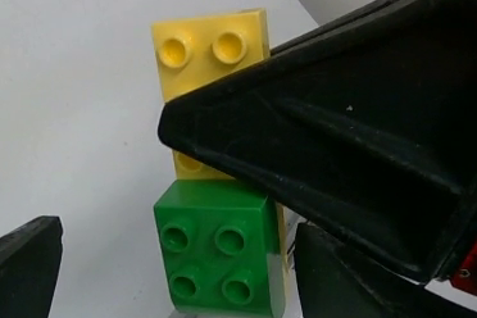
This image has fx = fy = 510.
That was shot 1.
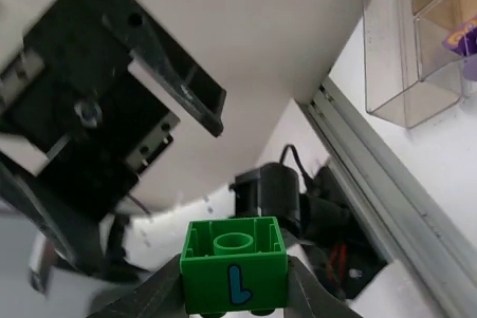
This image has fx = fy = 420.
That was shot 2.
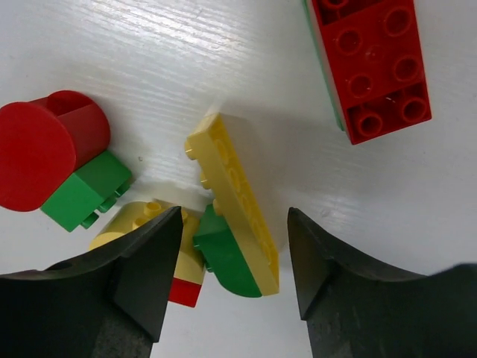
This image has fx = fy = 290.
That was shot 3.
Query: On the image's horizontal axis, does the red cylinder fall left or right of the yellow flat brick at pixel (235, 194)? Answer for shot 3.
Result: left
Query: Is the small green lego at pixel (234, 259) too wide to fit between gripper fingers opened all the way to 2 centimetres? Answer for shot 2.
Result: yes
